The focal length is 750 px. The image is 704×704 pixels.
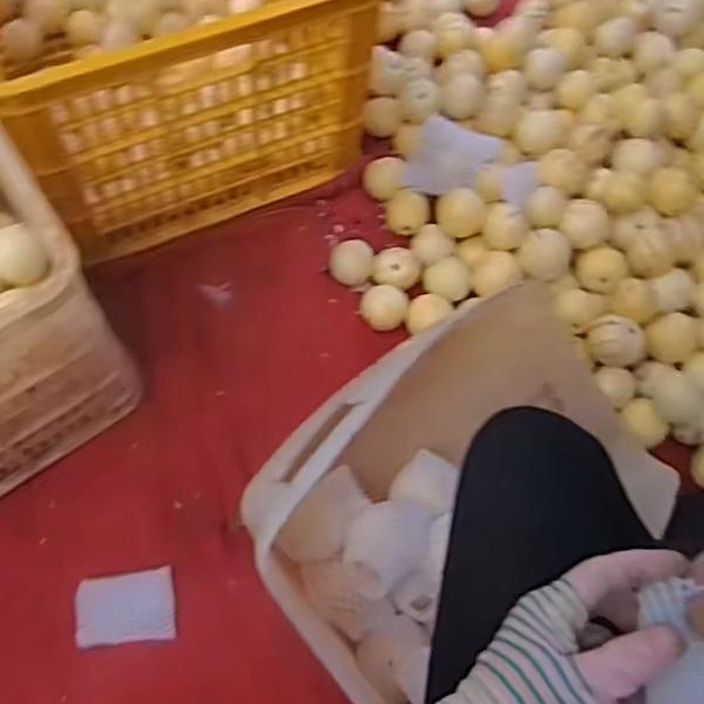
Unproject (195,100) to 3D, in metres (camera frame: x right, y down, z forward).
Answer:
(-0.163, -0.262, 0.773)

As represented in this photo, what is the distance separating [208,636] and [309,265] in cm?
45.9

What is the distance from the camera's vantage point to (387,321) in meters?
0.93

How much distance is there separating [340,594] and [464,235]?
46.9 centimetres

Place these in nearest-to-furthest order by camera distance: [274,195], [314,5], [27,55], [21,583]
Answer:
[314,5], [21,583], [274,195], [27,55]

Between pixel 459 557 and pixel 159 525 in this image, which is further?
pixel 159 525

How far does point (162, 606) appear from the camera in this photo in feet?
2.67

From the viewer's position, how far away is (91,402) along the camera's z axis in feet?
2.60

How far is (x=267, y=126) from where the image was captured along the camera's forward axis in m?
0.87

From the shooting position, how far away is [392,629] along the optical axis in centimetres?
74.3

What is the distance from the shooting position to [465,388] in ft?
2.73

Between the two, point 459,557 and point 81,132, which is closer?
point 459,557

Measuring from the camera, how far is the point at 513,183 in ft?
3.13

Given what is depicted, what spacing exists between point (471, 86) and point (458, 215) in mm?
196

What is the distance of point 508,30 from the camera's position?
1.07 meters

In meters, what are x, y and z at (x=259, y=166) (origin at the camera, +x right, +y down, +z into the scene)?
(-0.116, -0.232, 0.930)

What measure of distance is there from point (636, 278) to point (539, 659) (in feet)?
2.11

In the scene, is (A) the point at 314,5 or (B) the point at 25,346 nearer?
(B) the point at 25,346

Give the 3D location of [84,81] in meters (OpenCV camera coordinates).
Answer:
(-0.246, -0.250, 0.679)

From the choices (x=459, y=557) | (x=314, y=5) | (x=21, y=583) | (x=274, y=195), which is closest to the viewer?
(x=459, y=557)

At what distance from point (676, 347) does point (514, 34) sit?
500 mm

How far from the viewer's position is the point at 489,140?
39.22 inches

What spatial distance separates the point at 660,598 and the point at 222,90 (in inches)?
24.74
